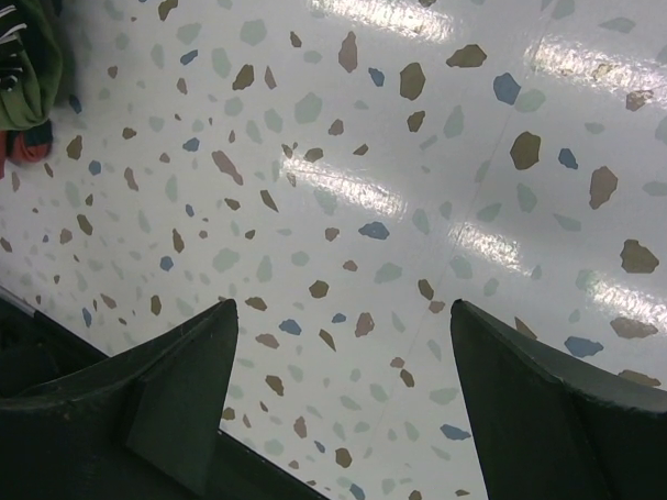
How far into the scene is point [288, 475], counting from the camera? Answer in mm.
Roughly 367 mm from the viewpoint.

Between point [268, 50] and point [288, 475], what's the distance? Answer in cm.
~33.1 cm

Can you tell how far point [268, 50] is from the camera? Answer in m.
Around 0.266 m.

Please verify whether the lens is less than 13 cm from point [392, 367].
Nope.

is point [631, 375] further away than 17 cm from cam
Yep.

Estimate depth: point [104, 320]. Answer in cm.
41.7 cm.

